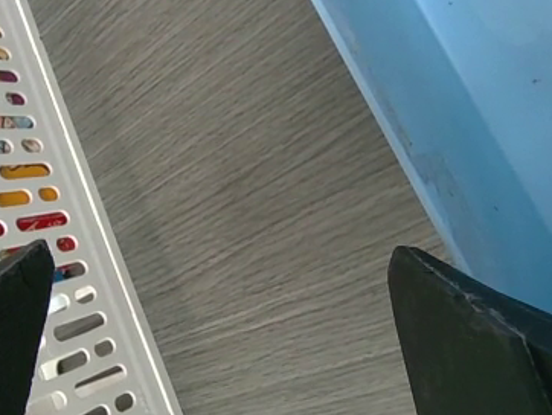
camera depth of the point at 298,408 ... 24.1 cm
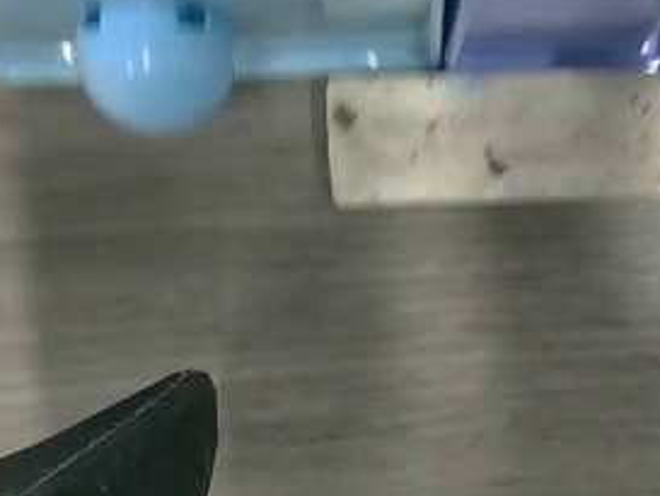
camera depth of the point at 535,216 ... 16.0 cm
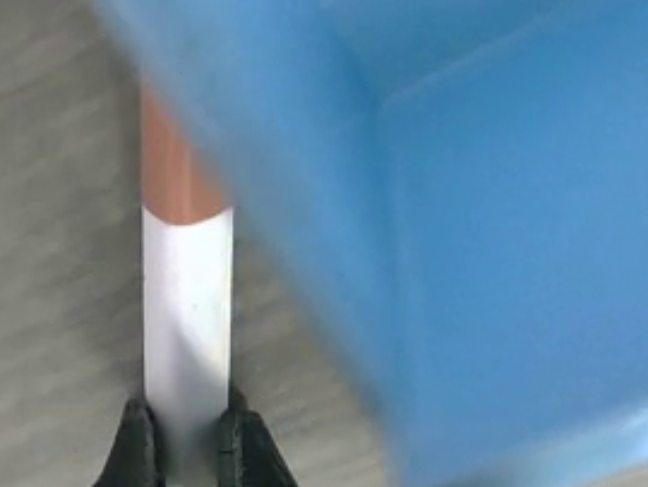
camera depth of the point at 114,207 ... 13.4 cm
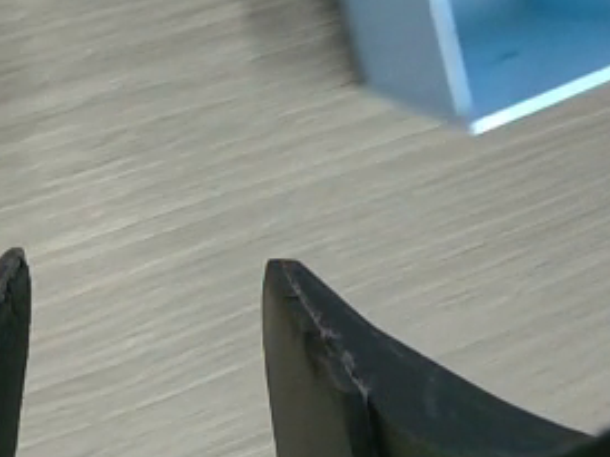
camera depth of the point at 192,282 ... 31.9 cm
